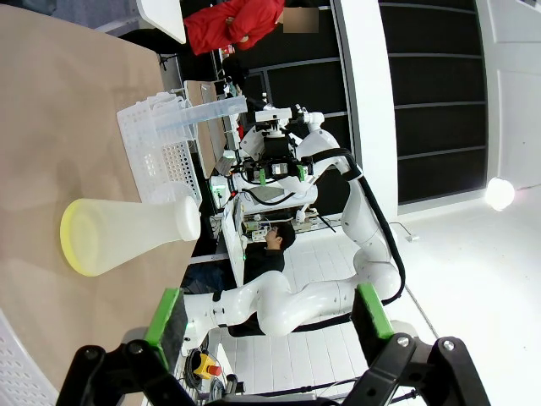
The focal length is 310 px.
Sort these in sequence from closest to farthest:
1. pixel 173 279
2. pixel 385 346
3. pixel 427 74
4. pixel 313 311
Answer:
pixel 385 346 < pixel 173 279 < pixel 313 311 < pixel 427 74

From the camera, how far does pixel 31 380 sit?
0.494ft

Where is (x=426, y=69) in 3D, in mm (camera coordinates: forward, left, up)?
(3884, -2384, 2114)

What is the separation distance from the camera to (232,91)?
3837 mm

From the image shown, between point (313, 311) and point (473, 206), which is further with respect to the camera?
point (473, 206)

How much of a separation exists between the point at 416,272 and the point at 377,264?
10.362 ft

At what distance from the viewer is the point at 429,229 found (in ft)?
14.015

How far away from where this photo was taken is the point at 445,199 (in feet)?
15.611

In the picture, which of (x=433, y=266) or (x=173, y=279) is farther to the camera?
(x=433, y=266)

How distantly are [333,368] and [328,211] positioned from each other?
3058 mm

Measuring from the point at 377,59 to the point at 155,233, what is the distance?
4.517 m

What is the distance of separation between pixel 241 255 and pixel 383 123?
3.169 metres

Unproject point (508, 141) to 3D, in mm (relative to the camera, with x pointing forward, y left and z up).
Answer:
(3744, -3829, 1077)

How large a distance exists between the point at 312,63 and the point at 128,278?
14.662 ft

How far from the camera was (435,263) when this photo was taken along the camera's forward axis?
3561 mm

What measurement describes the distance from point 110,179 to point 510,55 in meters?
5.098

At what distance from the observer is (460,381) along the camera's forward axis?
0.069 m

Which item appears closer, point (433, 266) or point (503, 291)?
point (503, 291)

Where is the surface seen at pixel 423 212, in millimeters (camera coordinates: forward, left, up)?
(4742, -2620, -65)

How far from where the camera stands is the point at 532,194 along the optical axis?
11.634 ft

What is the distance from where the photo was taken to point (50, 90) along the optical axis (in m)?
0.304

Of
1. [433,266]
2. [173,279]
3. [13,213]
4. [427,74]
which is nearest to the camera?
[13,213]

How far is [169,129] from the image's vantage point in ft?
1.800
